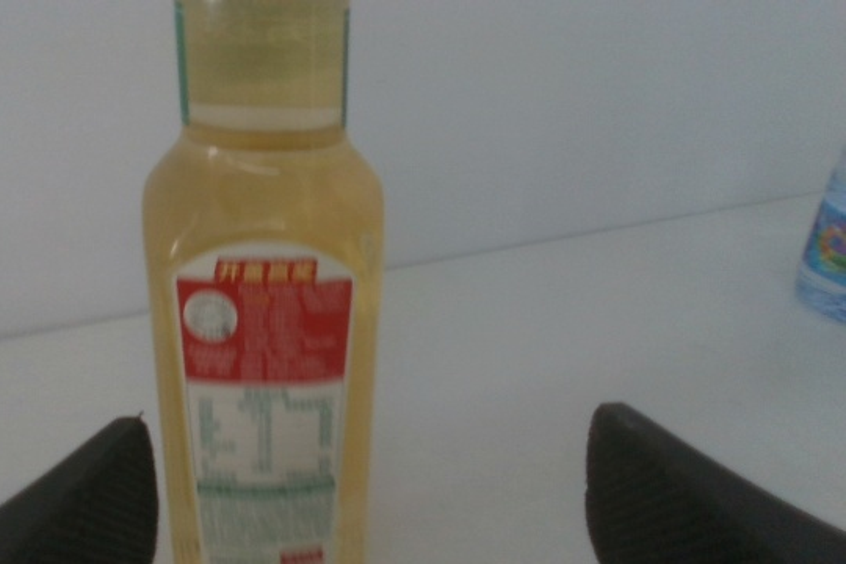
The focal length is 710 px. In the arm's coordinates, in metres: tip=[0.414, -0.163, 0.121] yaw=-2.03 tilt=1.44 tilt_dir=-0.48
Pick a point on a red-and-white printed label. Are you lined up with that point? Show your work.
Red-and-white printed label: at (267, 398)
Spot straight below the gripper: below the image
Error right in the image ≈ -0.020 m
Error up in the image ≈ 0.055 m
Image right, in the arm's axes = (cos(yaw), sin(yaw)) = (cos(-2.03), sin(-2.03)) = (-0.443, -0.896)
Image up, in the arm's axes = (-sin(yaw), cos(yaw)) = (0.896, -0.443)
Move = error right × image right + error up × image up = -0.020 × (-0.443, -0.896) + 0.055 × (0.896, -0.443) = (0.058, -0.006) m
New position = tip + move = (0.414, -0.163) + (0.058, -0.006) = (0.472, -0.169) m
Length of the move = √(0.058² + (-0.006)²) = 0.058 m
Lined up (within 0.02 m)? 0.058 ≥ 0.02, so no
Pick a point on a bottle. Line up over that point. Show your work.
Bottle: at (267, 328)
Spot straight below the gripper: below the image
Error right in the image ≈ -0.022 m
Error up in the image ≈ 0.055 m
Image right, in the arm's axes = (cos(yaw), sin(yaw)) = (cos(-2.03), sin(-2.03)) = (-0.443, -0.896)
Image up, in the arm's axes = (-sin(yaw), cos(yaw)) = (0.896, -0.443)
Move = error right × image right + error up × image up = -0.022 × (-0.443, -0.896) + 0.055 × (0.896, -0.443) = (0.059, -0.005) m
New position = tip + move = (0.414, -0.163) + (0.059, -0.005) = (0.473, -0.168) m
Length of the move = √(0.059² + (-0.005)²) = 0.059 m
Lined up to begin with (within 0.02 m)? 0.059 ≥ 0.02, so no
